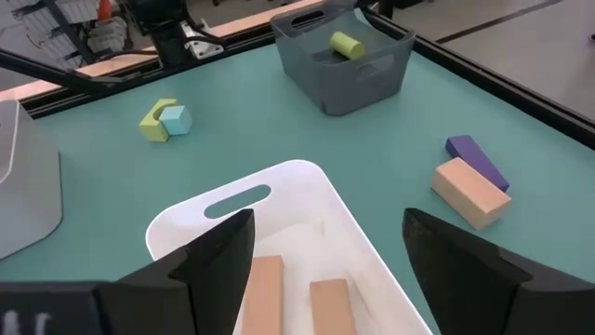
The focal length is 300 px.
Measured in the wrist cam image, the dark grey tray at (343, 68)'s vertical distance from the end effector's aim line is 0.04 metres up.
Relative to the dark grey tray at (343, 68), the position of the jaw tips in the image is lower.
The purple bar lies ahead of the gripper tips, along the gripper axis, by 0.19 metres.
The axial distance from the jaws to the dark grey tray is 0.26 metres.
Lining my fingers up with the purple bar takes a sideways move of 0.17 metres to the right.
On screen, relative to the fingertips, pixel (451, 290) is lower.
